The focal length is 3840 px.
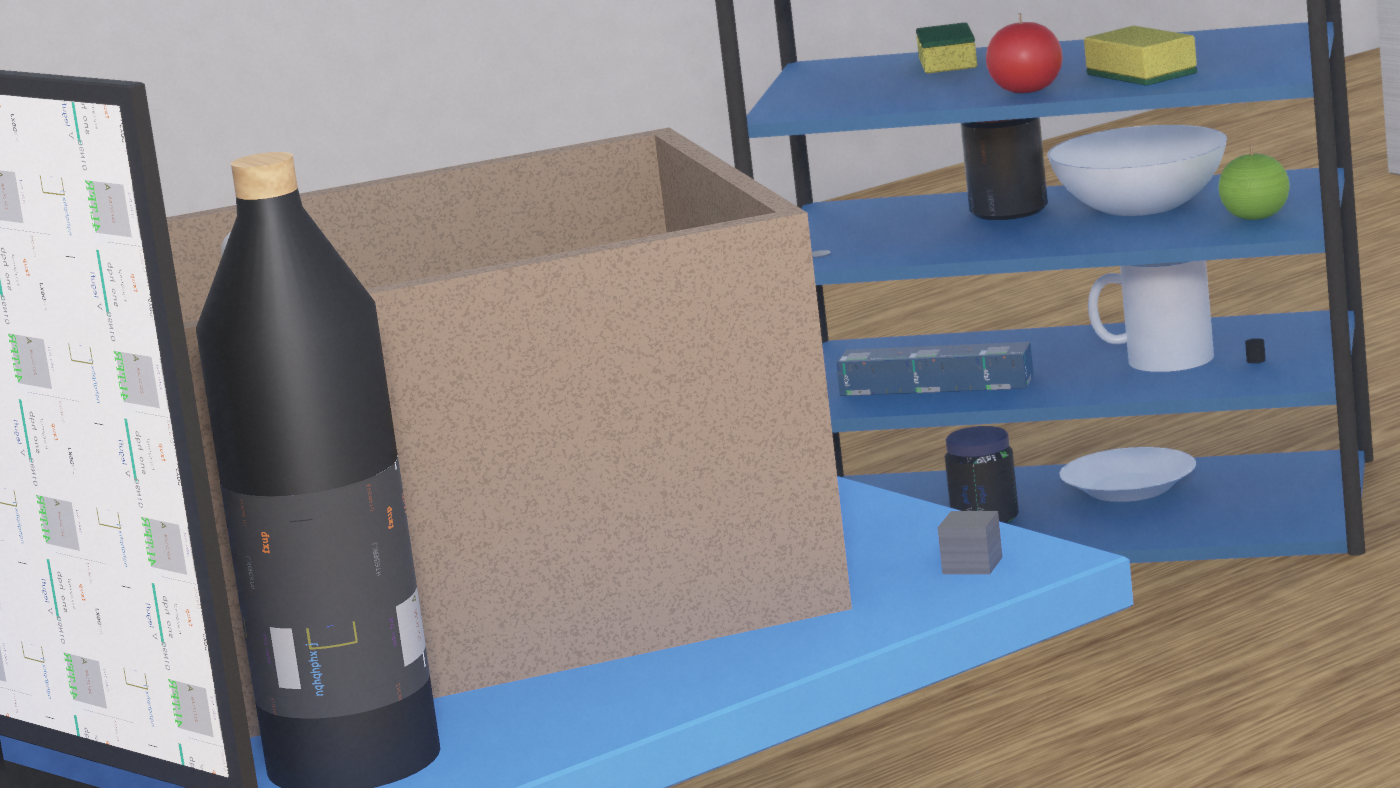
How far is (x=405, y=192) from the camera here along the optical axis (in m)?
2.190

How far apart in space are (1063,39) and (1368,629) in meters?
2.264

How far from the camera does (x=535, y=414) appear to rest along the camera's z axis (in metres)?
1.981

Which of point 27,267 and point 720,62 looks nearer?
point 27,267

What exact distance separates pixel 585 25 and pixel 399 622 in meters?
3.487

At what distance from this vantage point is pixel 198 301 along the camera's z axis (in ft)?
7.120

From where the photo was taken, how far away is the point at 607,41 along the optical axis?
17.517 ft

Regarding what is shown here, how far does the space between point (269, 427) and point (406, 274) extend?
37.6cm

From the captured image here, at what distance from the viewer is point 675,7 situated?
5392 millimetres

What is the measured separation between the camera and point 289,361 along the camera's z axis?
5.994 feet

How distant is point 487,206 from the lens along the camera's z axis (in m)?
2.205

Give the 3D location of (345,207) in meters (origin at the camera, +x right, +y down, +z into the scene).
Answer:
(-0.202, -0.106, 2.182)

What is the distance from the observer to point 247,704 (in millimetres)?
1973

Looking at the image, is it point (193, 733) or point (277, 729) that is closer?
point (193, 733)

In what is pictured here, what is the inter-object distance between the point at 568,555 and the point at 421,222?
28.0 centimetres

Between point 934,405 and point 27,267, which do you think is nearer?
point 27,267

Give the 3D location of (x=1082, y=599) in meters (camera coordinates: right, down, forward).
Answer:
(0.207, 0.111, 2.072)
